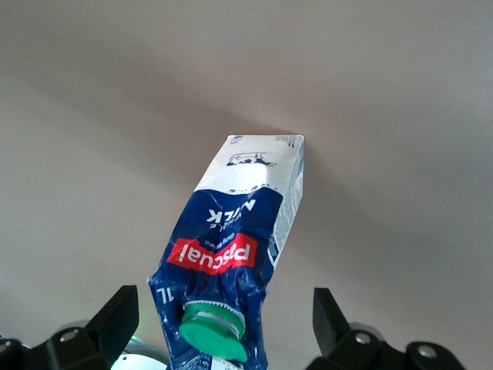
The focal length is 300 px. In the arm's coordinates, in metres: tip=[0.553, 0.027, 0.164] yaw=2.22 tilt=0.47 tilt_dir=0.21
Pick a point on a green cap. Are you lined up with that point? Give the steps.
Green cap: at (211, 327)
Where the gripper would land: (228, 294)
Offset right in the picture ≈ 0.001 m
Offset up in the picture ≈ 0.017 m (measured parallel to the ground, though from here the point appears below the landing spot)
Picture right, in the arm's axes = (cos(yaw), sin(yaw)) = (cos(2.22), sin(2.22)) = (-0.605, 0.797)
Picture up, in the arm's axes = (-sin(yaw), cos(yaw)) = (-0.797, -0.605)
Move = offset right × picture right + offset up × picture up = 0.001 × (-0.605, 0.797) + 0.017 × (-0.797, -0.605) = (-0.014, -0.009) m
Goal = tip + move = (0.553, 0.027) + (-0.014, -0.009) = (0.539, 0.018) m
Length of the move = √((-0.014)² + (-0.009)²) = 0.017 m
Lined up (within 0.02 m)? 0.017 < 0.02, so yes
